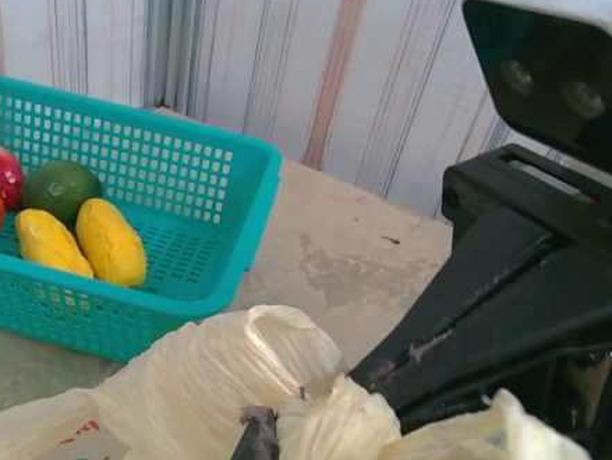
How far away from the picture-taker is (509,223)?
14.5cm

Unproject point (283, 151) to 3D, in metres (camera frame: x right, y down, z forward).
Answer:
(-0.035, -0.118, 0.824)

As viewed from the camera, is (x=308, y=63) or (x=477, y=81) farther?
(x=308, y=63)

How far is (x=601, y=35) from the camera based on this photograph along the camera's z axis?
9.7 centimetres

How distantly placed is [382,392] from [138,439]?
0.057m

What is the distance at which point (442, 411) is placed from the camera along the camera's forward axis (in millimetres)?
125

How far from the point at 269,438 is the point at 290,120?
744mm

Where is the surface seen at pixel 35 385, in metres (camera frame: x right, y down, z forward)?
(-0.197, 0.113, 0.380)

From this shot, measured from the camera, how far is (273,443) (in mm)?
78

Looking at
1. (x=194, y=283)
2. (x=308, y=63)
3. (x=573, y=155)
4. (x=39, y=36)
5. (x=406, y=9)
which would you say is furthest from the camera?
(x=308, y=63)

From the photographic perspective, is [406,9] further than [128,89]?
No

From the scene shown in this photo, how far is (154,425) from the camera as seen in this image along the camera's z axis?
0.393 feet

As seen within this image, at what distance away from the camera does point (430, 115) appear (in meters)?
0.713

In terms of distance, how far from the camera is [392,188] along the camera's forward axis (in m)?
0.779

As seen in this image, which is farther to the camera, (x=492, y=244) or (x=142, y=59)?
(x=142, y=59)

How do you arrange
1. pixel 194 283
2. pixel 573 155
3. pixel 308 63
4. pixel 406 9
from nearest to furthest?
pixel 573 155, pixel 194 283, pixel 406 9, pixel 308 63

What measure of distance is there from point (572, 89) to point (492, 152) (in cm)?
6.3

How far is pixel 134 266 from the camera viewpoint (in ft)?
1.473

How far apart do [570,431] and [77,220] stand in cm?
45.0

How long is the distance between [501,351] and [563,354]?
1.6 cm

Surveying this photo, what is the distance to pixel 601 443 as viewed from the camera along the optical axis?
0.477ft

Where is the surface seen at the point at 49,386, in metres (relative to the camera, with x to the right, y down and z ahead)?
(-0.187, 0.115, 0.381)

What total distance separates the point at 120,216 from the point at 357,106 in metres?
0.386
